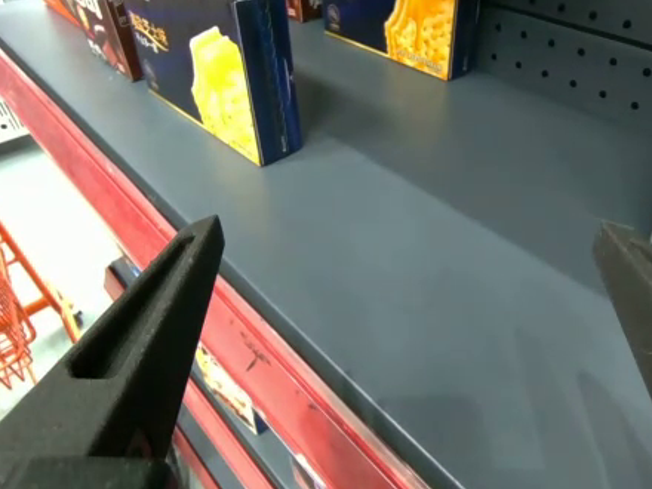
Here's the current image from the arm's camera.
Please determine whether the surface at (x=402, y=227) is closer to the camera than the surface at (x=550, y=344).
No
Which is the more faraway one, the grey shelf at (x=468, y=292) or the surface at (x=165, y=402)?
grey shelf at (x=468, y=292)
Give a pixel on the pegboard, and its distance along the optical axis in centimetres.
(x=587, y=57), 35.8 cm
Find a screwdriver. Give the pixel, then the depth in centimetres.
No screwdriver in this image
